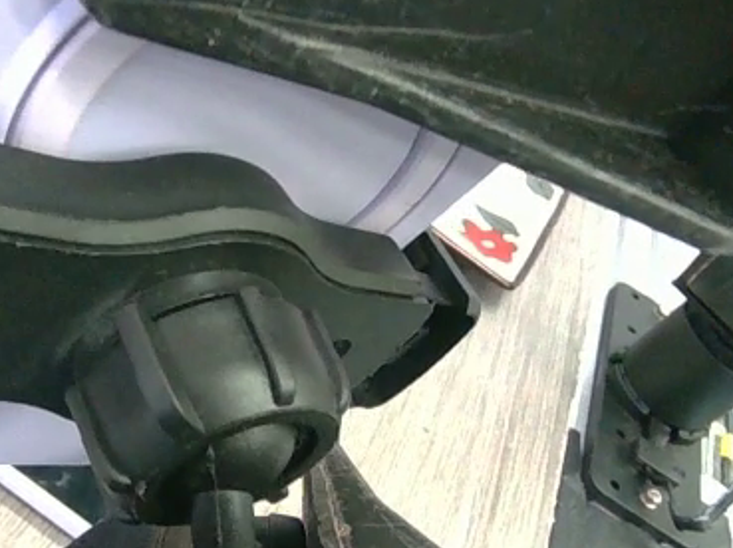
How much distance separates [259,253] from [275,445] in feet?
0.069

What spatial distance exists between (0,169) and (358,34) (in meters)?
0.034

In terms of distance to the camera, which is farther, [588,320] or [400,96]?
[588,320]

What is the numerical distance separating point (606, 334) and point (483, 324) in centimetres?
9.4

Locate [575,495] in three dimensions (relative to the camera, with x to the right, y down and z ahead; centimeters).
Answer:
(10.6, 11.4, 40.4)

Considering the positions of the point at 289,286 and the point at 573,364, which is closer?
the point at 289,286

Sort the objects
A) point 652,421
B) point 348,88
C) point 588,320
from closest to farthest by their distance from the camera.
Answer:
point 348,88 → point 652,421 → point 588,320

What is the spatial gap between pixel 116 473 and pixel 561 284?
1.585 ft

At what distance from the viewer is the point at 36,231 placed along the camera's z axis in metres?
0.068

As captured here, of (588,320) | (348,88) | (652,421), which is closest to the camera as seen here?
(348,88)

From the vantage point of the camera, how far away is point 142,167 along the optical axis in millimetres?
79

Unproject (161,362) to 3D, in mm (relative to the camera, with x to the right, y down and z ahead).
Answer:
(-21, 9, 78)

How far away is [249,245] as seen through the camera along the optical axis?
0.082 m

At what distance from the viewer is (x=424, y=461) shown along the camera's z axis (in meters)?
0.369

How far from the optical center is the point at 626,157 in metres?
0.092

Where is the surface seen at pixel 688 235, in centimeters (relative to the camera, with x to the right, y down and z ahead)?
(3.7, -0.4, 9.7)

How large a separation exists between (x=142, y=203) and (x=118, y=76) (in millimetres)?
12

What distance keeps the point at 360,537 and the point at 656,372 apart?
399 mm

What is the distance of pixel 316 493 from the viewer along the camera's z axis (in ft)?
0.349

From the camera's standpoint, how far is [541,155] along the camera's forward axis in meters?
0.084

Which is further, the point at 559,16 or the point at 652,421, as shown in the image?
the point at 652,421

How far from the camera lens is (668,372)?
0.449 metres

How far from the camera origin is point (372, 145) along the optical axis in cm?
9.8
